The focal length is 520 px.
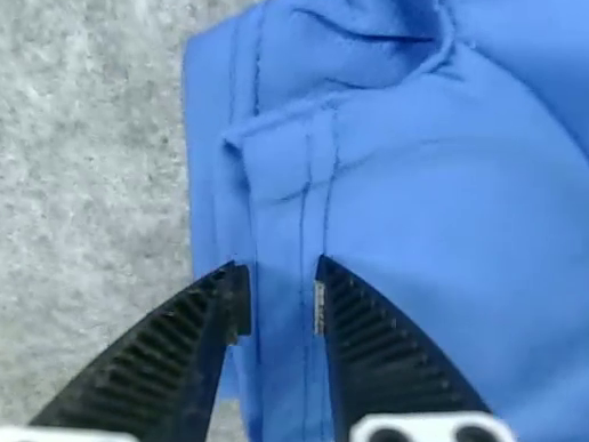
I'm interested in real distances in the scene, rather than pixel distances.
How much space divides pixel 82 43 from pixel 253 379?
9.3 centimetres

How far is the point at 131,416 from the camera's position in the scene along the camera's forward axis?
0.277ft

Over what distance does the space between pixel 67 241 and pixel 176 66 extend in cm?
5.5

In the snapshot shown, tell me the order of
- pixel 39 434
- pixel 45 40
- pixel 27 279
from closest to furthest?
pixel 39 434 → pixel 45 40 → pixel 27 279

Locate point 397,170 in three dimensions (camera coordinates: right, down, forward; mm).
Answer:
(24, -12, 121)

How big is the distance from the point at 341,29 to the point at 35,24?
0.212 ft

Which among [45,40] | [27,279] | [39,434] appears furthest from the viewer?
[27,279]

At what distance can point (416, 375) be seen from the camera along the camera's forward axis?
0.092 m

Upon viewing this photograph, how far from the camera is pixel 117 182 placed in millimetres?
123

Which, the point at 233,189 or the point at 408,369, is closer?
the point at 408,369

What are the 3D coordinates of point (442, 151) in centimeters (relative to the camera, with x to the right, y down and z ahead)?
(3.4, -1.6, 11.9)

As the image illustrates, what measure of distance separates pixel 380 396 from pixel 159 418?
0.118 feet

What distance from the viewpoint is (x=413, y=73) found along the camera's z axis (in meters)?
0.113

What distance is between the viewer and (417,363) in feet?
0.310

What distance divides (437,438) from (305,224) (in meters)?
0.059

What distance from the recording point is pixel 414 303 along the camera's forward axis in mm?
133

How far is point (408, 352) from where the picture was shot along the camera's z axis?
97mm

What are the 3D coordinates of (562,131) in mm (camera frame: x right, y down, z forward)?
(60, -20, 119)

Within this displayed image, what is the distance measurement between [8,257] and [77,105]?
4.8 centimetres

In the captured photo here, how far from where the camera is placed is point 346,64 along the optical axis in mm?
112

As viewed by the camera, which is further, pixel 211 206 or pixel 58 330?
pixel 58 330

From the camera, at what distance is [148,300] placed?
0.460 feet

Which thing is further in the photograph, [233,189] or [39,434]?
[233,189]
